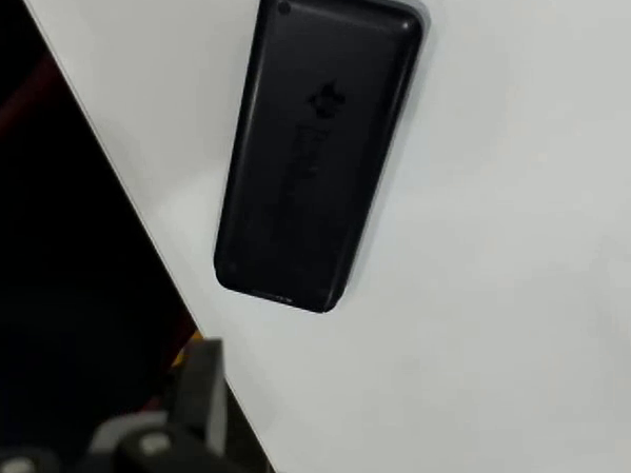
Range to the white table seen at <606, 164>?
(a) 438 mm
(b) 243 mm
a
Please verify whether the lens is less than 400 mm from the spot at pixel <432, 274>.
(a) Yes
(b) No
b
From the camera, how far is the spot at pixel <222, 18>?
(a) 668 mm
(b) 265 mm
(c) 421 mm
c
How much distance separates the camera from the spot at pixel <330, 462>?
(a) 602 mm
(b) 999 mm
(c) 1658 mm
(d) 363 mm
a
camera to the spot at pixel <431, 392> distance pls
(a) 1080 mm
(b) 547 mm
b
